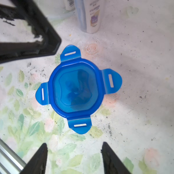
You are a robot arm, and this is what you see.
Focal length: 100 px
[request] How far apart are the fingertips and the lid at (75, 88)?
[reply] 70 millimetres
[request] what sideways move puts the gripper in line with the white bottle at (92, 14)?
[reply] right 46 millimetres
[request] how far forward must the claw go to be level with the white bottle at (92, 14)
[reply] 252 millimetres
